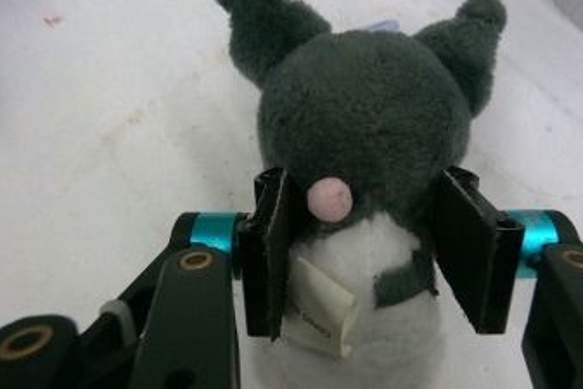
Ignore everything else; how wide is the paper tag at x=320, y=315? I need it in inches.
around 0.7 inches
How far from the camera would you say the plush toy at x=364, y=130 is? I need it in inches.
around 3.4 inches
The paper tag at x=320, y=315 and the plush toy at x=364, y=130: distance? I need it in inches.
around 1.7 inches
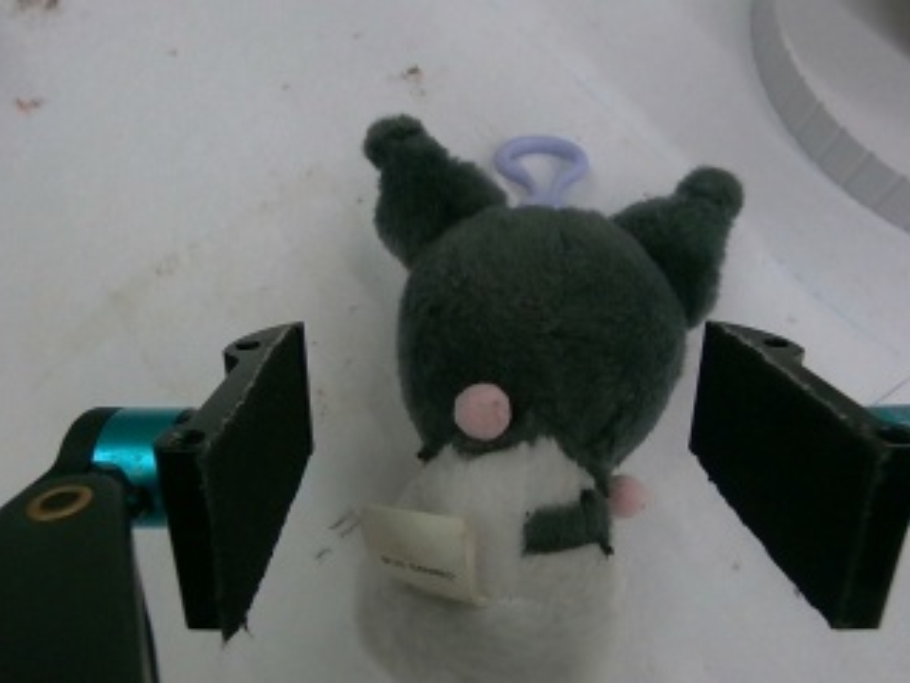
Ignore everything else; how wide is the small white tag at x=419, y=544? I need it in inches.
around 0.6 inches
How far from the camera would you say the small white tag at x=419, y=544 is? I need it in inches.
around 3.1 inches
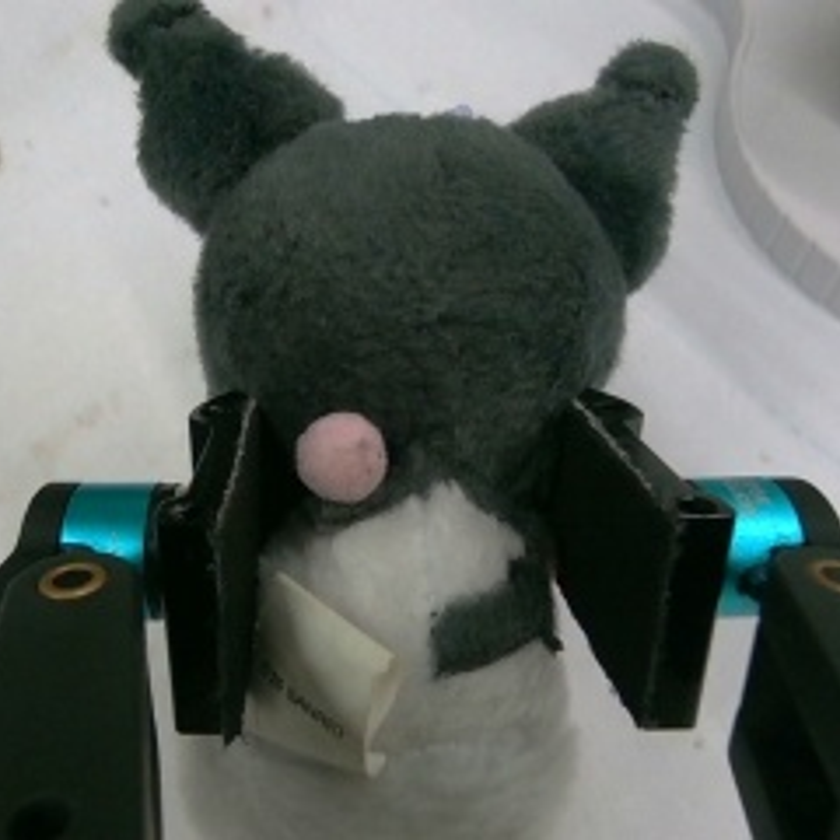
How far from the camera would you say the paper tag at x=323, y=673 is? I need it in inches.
around 3.3 inches
